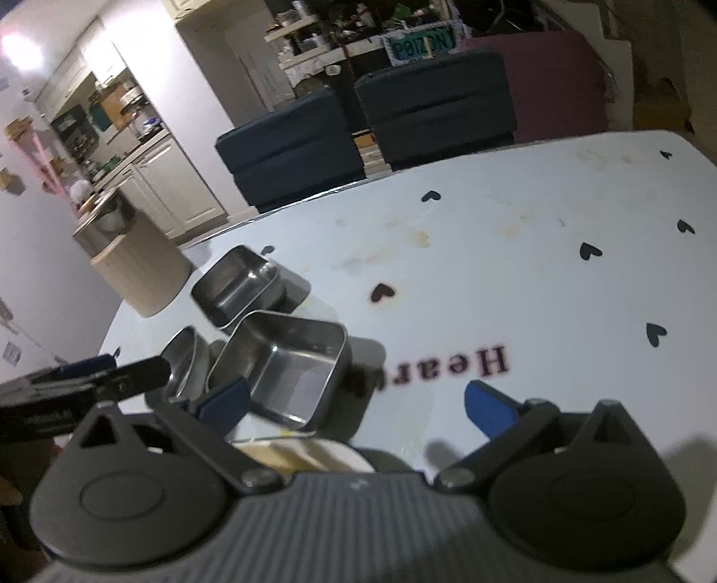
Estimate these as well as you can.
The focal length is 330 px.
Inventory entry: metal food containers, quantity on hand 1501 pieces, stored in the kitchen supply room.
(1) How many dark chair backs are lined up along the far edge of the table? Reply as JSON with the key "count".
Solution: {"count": 2}
(2) Find the real distance, not the image one, between the point @ (295, 450) and pixel (410, 515). Give it in centimetres. Leave out the unit.
Solution: 19.4
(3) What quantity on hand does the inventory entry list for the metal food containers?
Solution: The entry lists 1501 pieces on hand.
(4) How much greater is the camera distance to pixel (513, 236) than to pixel (563, 288) (centimetres)? Leave out the unit.
Solution: 6.3
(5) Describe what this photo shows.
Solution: A black gripper with blue pads is seen at the bottom of the view, facing some shiny metal containers and part of a plate. A tan and silver cylindrical object stands at the left, and dark chairs and kitchen cabinets are visible in the background.
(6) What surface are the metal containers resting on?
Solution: They are on a white tabletop decorated with small dark hearts.
